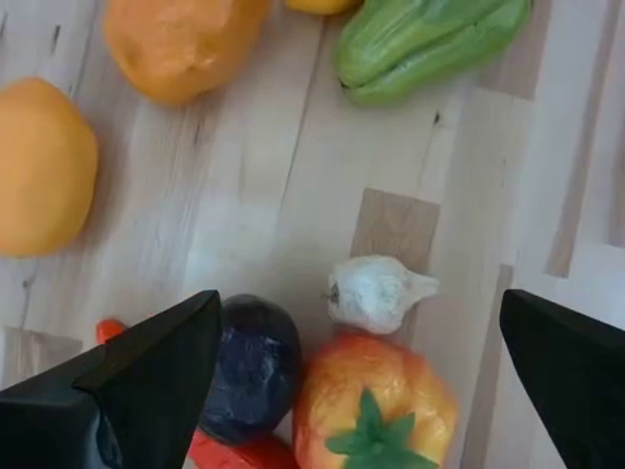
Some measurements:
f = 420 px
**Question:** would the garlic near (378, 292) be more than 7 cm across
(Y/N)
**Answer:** N

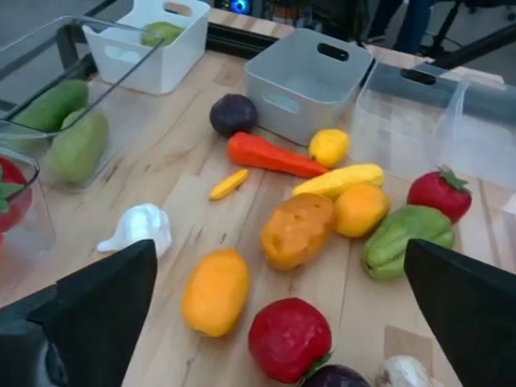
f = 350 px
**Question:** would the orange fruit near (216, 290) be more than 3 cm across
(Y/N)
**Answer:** Y

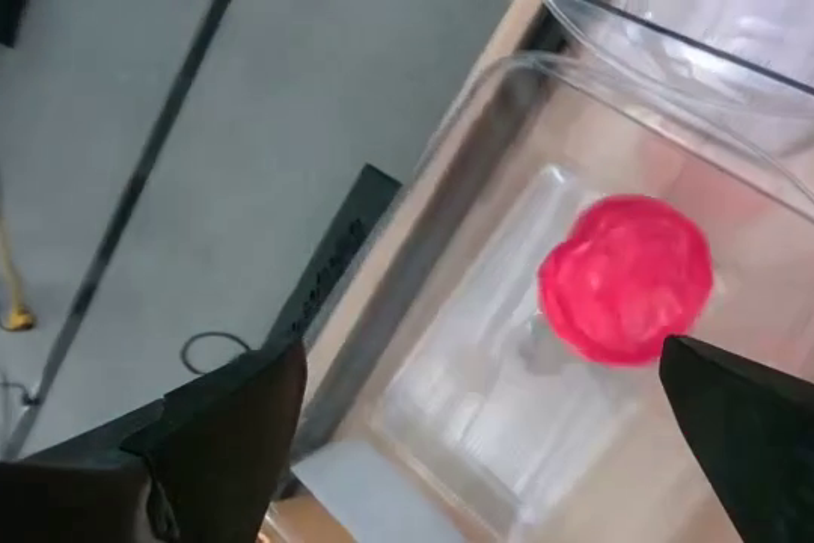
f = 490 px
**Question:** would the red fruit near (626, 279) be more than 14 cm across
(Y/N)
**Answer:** N

